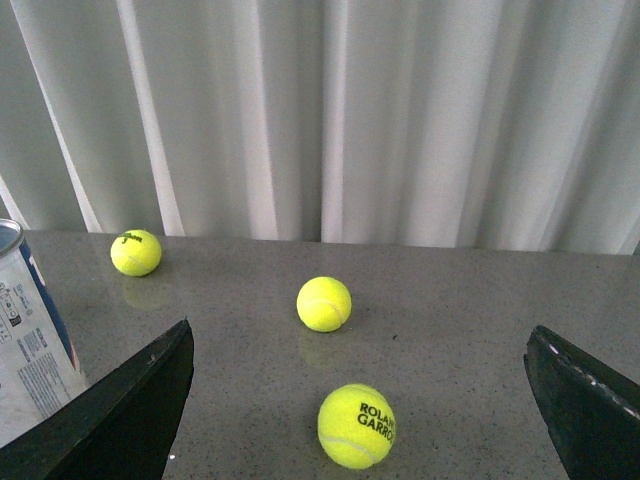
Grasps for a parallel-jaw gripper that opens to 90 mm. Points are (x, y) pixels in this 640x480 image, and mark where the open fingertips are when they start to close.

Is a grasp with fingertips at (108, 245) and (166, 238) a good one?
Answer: No

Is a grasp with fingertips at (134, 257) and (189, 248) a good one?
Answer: No

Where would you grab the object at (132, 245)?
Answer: [[105, 260], [166, 251]]

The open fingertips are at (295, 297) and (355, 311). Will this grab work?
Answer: Yes

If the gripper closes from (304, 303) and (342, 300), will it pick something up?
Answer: No

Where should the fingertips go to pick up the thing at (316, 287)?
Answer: [[290, 307], [357, 301]]

